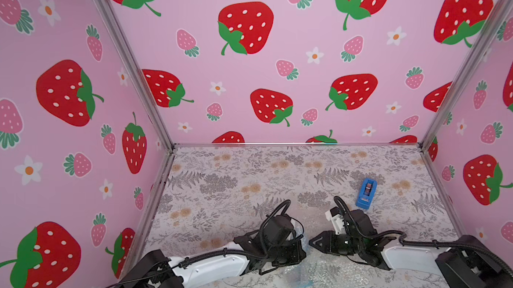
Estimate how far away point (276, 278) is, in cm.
86.1
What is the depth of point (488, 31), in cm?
86.2
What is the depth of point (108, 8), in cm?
80.3
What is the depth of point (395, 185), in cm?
110.5
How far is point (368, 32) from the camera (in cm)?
89.4
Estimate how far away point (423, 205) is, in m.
1.04
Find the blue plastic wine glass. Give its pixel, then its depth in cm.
(298, 278), 79.4 cm
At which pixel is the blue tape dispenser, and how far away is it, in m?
(367, 190), 1.026 m
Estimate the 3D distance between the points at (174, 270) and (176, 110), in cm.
81.5
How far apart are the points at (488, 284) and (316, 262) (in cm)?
50.7
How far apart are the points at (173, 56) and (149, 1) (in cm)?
17.5
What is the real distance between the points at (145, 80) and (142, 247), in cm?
61.7
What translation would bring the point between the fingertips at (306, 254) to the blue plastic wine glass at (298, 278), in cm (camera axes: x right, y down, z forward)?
-2.8, 5.7, -4.2
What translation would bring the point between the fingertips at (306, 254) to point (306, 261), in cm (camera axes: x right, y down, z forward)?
0.5, 4.1, 5.4
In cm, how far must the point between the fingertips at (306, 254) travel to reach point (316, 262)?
8.0
